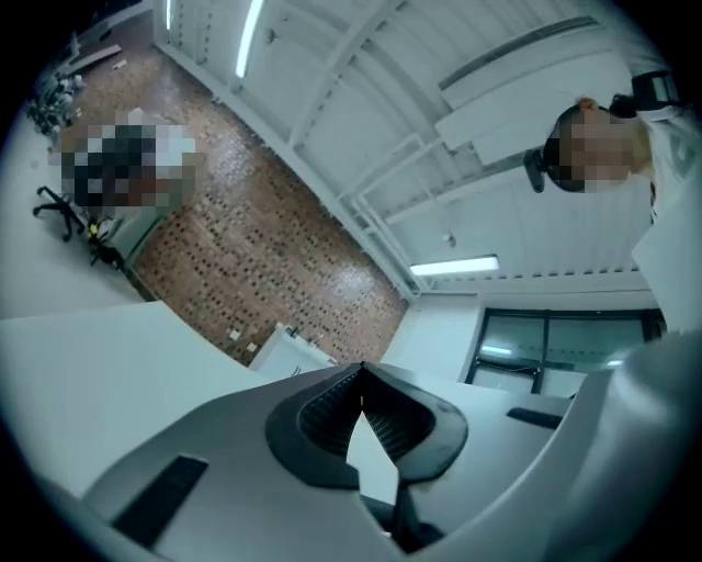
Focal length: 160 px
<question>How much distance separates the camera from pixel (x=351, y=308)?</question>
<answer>about 2.42 m</answer>
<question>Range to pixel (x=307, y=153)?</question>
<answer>about 2.10 m</answer>
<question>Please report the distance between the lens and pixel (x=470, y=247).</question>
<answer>about 1.97 m</answer>
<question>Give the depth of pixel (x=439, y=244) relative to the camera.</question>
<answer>about 2.25 m</answer>
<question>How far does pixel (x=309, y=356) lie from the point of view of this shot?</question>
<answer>about 1.58 m</answer>
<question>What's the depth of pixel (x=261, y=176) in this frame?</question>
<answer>about 1.73 m</answer>
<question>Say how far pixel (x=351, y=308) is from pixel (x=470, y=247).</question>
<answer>about 1.87 m</answer>
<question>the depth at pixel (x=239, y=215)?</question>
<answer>about 1.61 m</answer>
